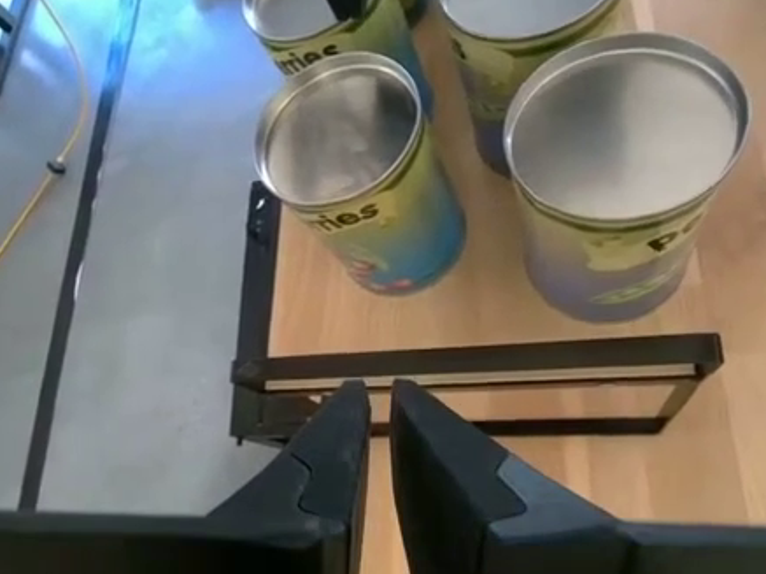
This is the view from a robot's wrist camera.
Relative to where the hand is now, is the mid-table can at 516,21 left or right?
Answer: right
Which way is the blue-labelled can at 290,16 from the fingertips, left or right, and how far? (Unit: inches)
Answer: 1.0 to the left
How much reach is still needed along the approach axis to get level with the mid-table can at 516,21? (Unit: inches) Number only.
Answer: 5.1
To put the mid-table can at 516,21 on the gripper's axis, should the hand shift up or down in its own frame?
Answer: up
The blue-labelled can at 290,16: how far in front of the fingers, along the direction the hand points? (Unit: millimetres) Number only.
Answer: 180
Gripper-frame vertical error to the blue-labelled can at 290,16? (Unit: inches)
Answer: 3.5 up
